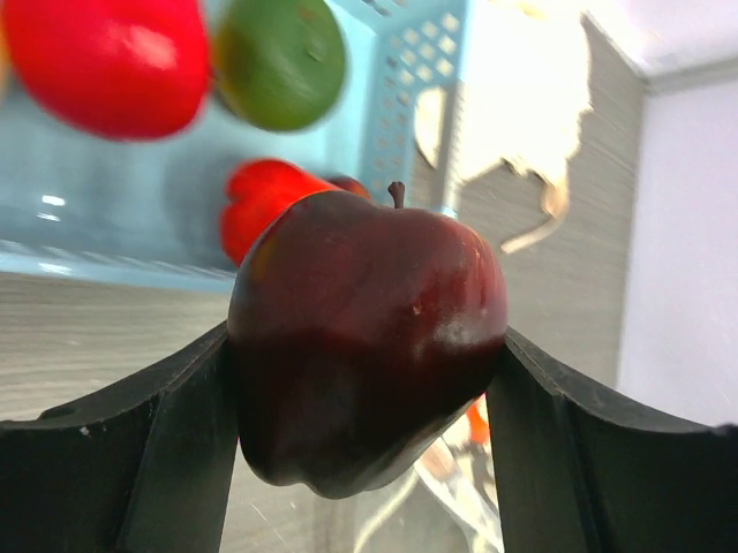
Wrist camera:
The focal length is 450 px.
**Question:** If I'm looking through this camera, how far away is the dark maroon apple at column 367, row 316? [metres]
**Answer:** roughly 0.097 m

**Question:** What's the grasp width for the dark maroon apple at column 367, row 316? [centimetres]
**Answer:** roughly 6.7 cm

